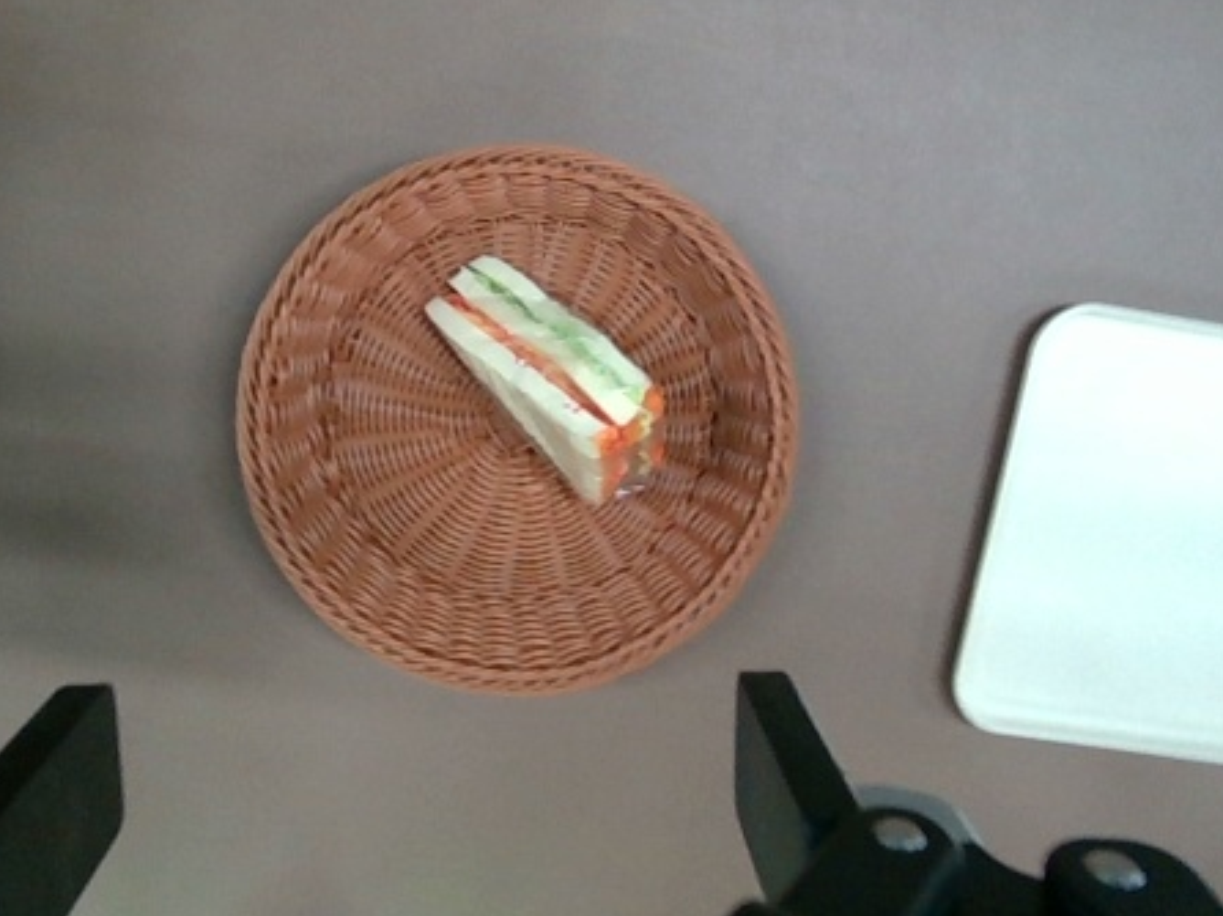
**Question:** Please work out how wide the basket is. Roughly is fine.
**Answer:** 29 cm

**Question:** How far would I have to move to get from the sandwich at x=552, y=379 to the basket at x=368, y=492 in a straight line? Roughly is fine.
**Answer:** 15 cm

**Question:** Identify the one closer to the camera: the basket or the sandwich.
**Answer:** The sandwich

